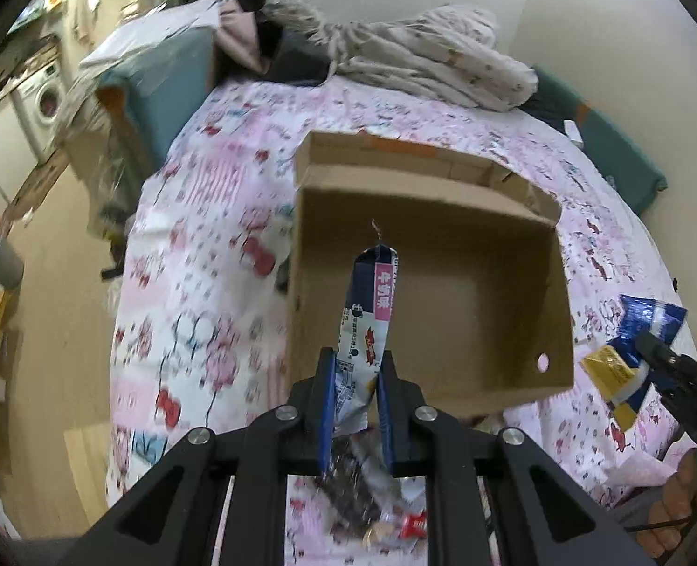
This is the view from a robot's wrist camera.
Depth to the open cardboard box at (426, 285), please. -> Its depth is about 32.4 cm.
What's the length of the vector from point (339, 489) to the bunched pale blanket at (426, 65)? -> Around 104.9 cm.
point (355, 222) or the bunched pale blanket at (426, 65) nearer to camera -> Closer: point (355, 222)
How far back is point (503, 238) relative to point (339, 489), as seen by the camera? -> Point (503, 238) is farther by 8.7 cm.
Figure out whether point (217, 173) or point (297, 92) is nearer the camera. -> Point (217, 173), I think.
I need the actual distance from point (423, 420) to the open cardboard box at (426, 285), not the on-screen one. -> approx 26.4 cm
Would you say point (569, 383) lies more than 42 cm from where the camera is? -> No
